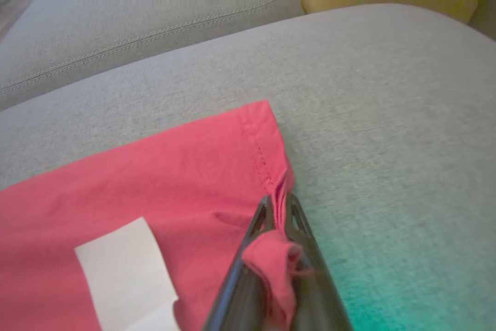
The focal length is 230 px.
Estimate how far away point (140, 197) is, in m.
0.115
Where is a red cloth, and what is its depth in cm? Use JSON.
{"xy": [143, 184], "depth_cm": 11.7}
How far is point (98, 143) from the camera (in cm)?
14.5
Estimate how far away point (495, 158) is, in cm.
11.8
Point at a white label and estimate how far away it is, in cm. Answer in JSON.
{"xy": [125, 271], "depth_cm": 9.7}
